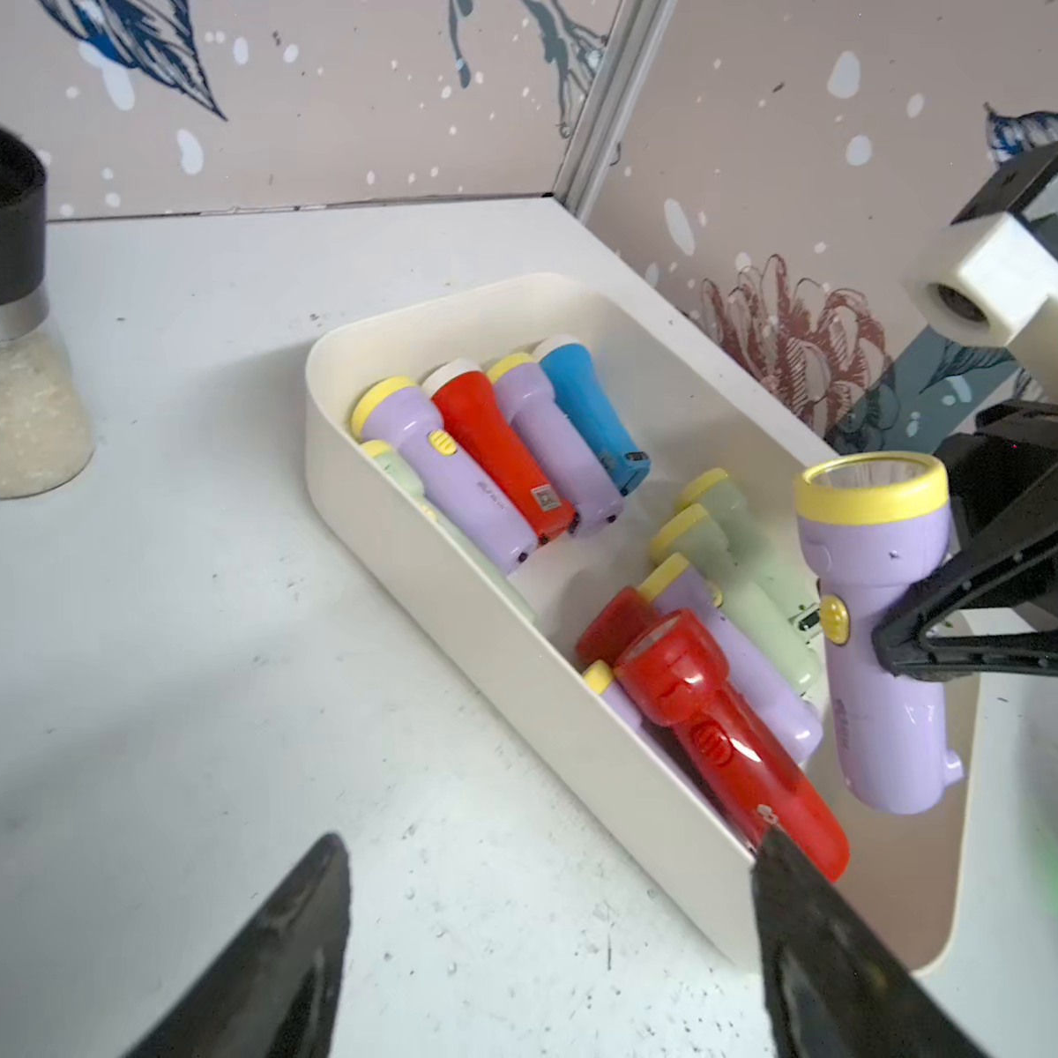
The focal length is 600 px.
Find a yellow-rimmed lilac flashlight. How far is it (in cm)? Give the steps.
Location: (875, 588)
Opposite edges: (866, 455), (909, 814)
Size in the image = sqrt((909 - 866)^2 + (814 - 455)^2) = 362 px
Real size ≈ 12.3 cm
Depth = focal length * real size / size in the image = 600 * 12.3 / 362 = 20.4 cm
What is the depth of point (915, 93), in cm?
52.2
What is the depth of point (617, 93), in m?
0.683
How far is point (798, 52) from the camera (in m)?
0.566
